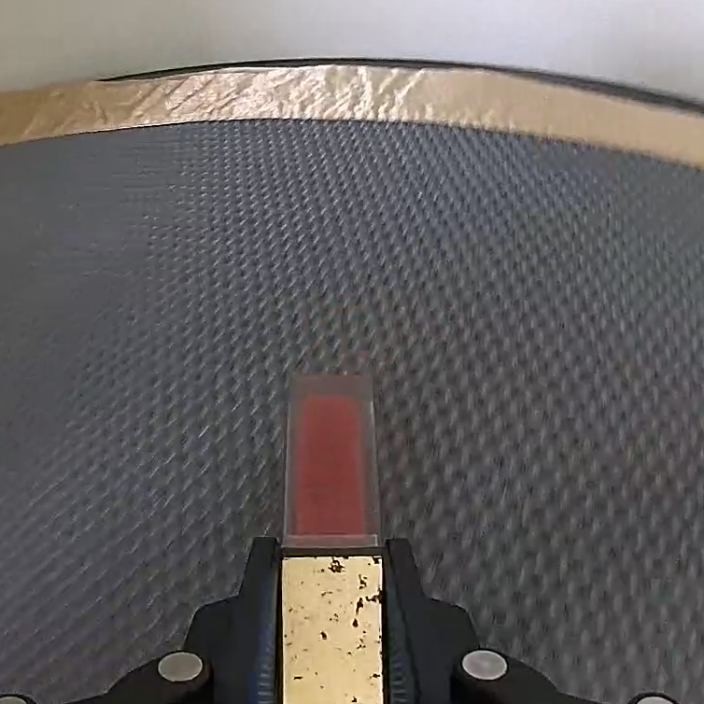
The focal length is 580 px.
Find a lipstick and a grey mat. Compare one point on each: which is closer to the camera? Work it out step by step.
Lipstick: pixel (331, 496), depth ≈ 10.7 cm
Grey mat: pixel (661, 384), depth ≈ 12.9 cm
Comparison: 10.7 < 12.9
Answer: lipstick
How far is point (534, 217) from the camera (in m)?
0.169
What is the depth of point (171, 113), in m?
0.260
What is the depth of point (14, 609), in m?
0.131
